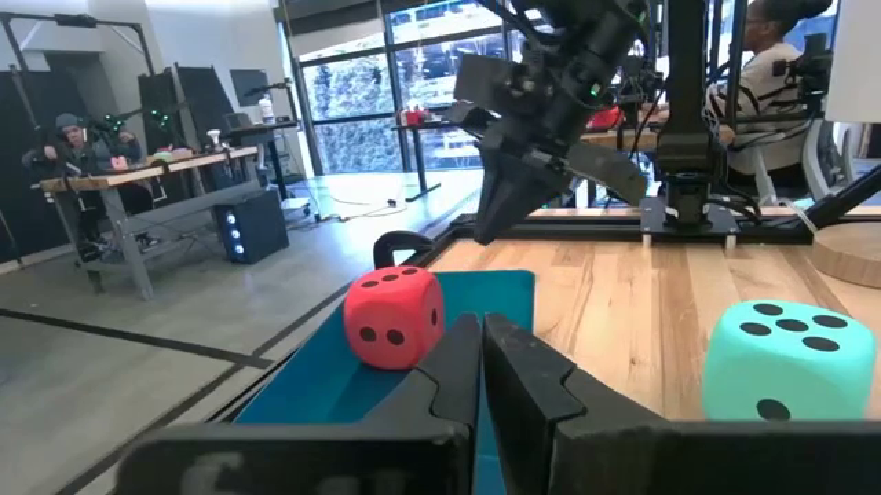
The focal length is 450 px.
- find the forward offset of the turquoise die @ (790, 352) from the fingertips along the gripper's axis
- 13.0 cm
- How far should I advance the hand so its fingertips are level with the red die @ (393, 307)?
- 26.5 cm
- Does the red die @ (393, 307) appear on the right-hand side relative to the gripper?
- no
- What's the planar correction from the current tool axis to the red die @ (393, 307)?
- 5.7 cm left, 12.9 cm down
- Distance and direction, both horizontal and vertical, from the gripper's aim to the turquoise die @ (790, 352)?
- 19.6 cm right, 9.1 cm down
